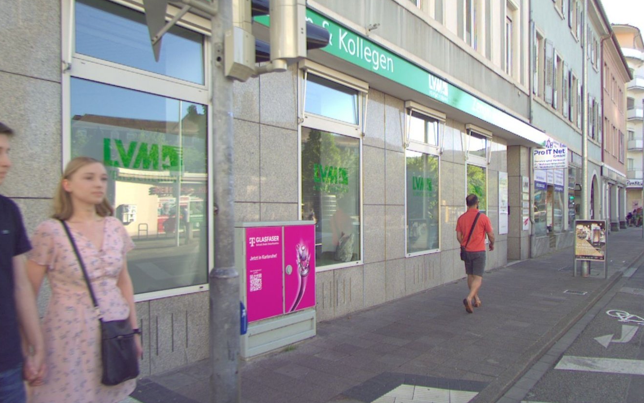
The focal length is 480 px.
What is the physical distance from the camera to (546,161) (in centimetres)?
1462

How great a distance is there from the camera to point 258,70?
8.55 feet

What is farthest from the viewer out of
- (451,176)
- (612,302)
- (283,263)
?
(451,176)

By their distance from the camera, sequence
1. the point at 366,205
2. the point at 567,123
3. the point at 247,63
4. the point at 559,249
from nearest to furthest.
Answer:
the point at 247,63 < the point at 366,205 < the point at 559,249 < the point at 567,123

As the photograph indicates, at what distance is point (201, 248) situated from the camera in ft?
15.9

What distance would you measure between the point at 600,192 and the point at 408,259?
22.4 m

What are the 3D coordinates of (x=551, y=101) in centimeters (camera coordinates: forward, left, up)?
(1646, -786, 328)

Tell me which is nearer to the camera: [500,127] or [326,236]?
[326,236]

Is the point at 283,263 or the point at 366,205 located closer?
the point at 283,263

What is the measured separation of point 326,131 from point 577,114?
1757 centimetres

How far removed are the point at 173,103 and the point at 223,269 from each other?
6.09ft

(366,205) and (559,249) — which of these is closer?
(366,205)

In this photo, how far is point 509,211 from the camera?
1267 cm

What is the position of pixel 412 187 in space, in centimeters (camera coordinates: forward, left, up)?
(879, -165, 24)

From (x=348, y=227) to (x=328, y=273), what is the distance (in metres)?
1.15

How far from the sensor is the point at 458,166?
1006cm

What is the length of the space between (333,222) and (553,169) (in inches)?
492

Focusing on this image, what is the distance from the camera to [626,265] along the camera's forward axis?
1227 cm

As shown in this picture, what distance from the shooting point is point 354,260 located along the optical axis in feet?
22.7

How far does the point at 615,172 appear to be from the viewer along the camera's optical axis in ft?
96.6

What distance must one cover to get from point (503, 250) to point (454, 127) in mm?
4086

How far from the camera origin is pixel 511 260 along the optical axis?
12.9 meters

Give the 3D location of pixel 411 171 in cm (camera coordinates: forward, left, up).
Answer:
(959, -179, 58)
